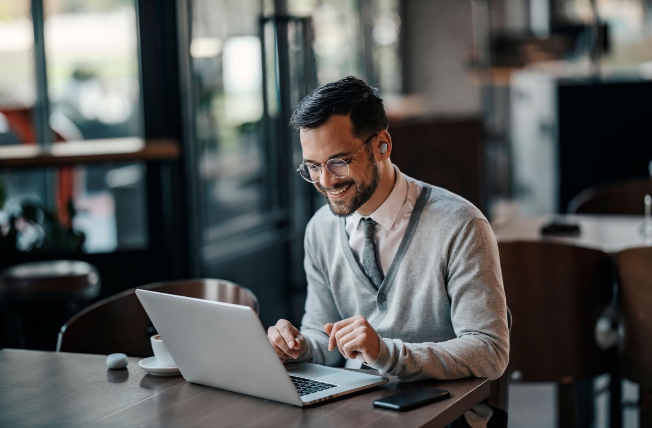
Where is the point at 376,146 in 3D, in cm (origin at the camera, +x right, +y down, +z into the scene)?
(10, -14, 168)

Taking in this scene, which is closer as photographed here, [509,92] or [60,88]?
[60,88]

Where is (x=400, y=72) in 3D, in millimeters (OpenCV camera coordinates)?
(860, -1628, 9422)

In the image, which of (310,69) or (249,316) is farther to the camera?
(310,69)

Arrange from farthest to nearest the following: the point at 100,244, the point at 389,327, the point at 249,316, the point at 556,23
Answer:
the point at 556,23
the point at 100,244
the point at 389,327
the point at 249,316

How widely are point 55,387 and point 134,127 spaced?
2.79m

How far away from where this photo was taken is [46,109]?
4.07m

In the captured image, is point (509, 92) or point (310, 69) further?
point (509, 92)

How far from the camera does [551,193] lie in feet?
16.8

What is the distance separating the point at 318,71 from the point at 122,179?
124cm

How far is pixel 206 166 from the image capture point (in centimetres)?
425

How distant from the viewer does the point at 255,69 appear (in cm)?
450

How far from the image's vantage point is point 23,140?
4148mm

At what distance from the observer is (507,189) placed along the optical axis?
31.2 ft

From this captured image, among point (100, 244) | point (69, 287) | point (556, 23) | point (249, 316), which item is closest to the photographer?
point (249, 316)

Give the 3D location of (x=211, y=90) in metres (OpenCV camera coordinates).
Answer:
(-0.60, -0.64, 4.27)

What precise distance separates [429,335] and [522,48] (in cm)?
547

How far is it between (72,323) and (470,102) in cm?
828

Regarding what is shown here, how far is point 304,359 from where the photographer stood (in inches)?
65.1

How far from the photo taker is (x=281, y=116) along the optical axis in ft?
13.9

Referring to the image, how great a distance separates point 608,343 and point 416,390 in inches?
52.2

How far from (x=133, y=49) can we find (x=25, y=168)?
3.15ft

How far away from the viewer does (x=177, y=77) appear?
151 inches
